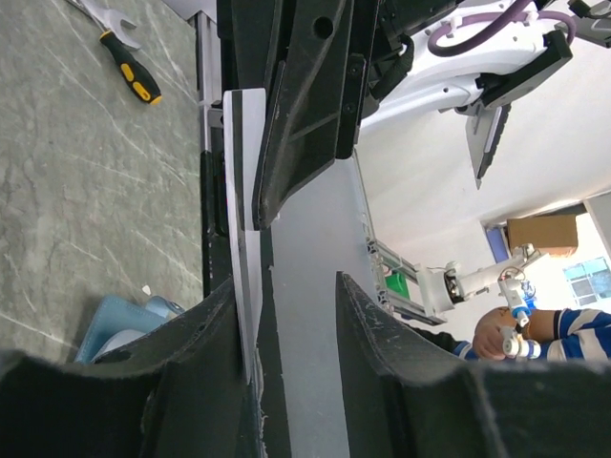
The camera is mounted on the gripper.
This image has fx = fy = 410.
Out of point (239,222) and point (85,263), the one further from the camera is point (85,263).
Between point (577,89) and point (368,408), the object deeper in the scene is point (577,89).
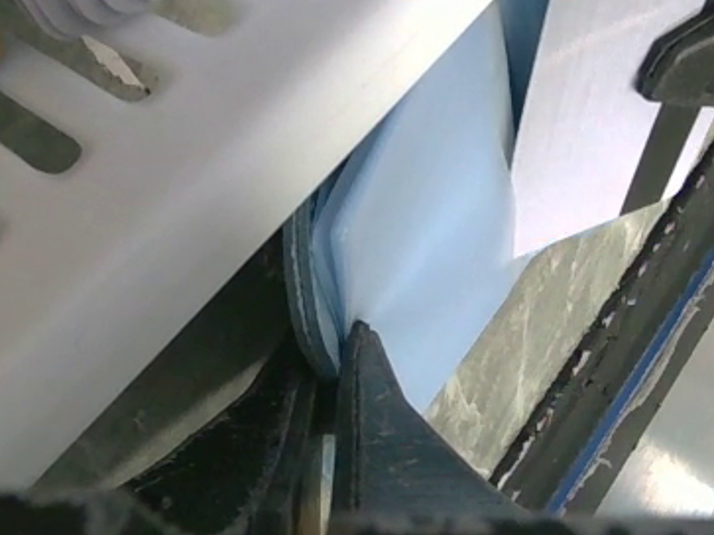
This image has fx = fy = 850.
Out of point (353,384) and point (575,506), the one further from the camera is point (575,506).
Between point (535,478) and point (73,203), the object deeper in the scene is point (535,478).
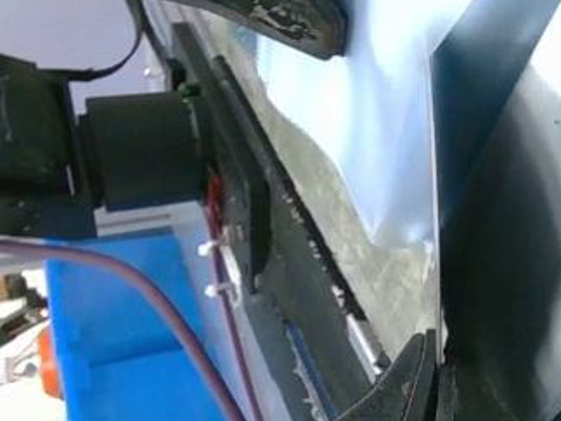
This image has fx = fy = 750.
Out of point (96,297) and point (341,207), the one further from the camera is point (96,297).
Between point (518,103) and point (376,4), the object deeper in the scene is point (376,4).
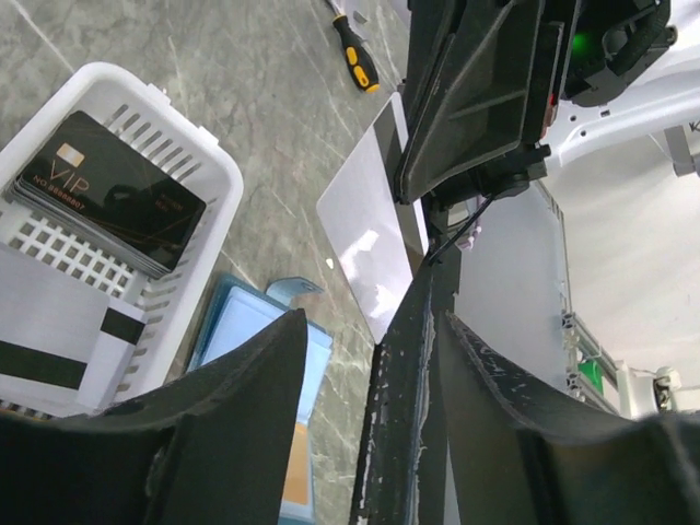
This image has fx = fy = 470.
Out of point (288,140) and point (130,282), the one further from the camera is point (288,140).
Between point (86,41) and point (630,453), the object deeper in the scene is point (86,41).
